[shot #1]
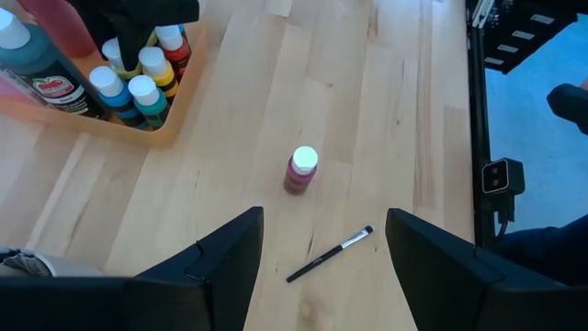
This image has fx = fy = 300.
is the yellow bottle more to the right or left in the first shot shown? left
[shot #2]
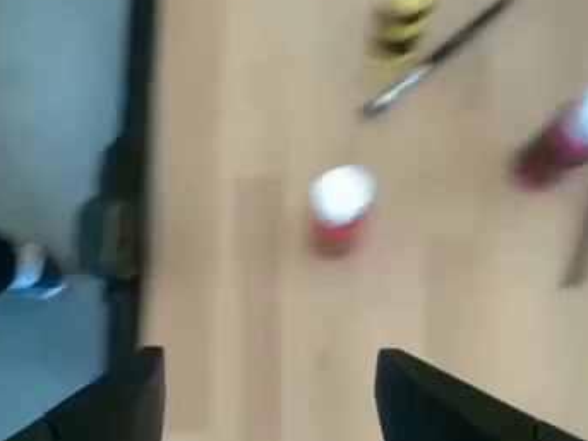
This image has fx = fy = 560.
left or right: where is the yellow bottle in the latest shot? right
